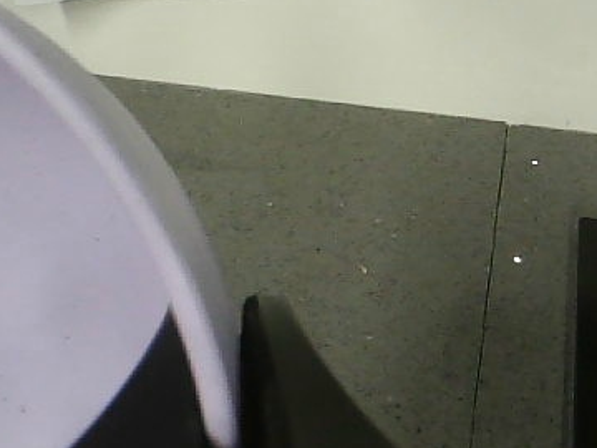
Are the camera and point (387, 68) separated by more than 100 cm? no
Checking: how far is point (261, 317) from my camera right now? around 10.9 cm
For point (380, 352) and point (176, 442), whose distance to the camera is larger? point (380, 352)
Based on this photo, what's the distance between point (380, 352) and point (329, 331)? around 3.9 cm
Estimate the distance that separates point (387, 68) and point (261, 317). around 63.8 cm
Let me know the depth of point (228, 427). around 9.2 cm
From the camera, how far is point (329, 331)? around 59.8 cm
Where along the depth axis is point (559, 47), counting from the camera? around 66.5 cm
